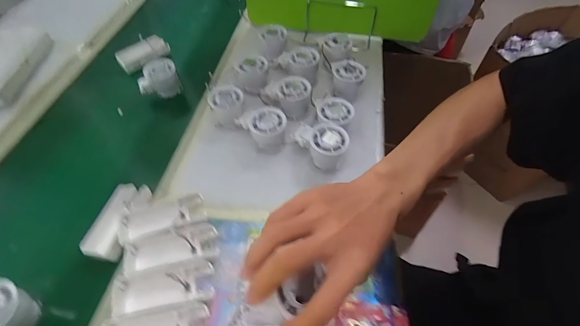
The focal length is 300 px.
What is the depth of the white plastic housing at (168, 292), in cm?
35.4
